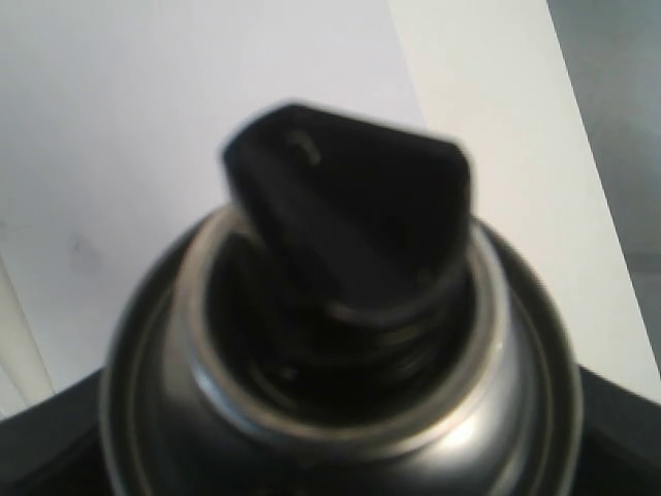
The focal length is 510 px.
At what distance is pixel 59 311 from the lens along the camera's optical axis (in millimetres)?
188

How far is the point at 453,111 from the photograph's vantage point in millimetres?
310

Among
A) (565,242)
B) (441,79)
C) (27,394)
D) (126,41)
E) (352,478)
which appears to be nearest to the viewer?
(352,478)

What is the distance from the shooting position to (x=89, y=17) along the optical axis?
20.5cm

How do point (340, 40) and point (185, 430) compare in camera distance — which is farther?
point (340, 40)

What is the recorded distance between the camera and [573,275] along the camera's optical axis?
0.358m

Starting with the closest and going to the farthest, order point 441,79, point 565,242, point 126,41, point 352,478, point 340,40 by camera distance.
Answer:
point 352,478
point 126,41
point 340,40
point 441,79
point 565,242

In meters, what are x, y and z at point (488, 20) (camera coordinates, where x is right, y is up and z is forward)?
(0.104, 0.135, 0.336)

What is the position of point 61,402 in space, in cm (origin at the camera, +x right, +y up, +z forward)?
(-3.9, -2.6, 7.5)

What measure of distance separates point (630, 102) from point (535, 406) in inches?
21.43

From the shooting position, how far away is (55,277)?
0.188 metres

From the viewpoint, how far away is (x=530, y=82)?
354 millimetres

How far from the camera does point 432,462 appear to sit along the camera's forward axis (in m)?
0.063

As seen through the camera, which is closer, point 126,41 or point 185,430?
point 185,430

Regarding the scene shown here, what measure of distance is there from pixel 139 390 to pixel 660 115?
56.9cm

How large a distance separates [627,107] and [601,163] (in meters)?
0.064

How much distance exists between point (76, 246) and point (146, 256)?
2.5 cm

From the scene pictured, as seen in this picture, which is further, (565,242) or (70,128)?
(565,242)

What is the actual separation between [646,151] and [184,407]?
0.576 metres

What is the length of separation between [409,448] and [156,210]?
0.563 ft

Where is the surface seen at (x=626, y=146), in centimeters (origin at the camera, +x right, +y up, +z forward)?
(30.9, 8.4, 53.6)

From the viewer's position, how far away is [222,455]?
66 millimetres

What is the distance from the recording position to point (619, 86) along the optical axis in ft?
1.713
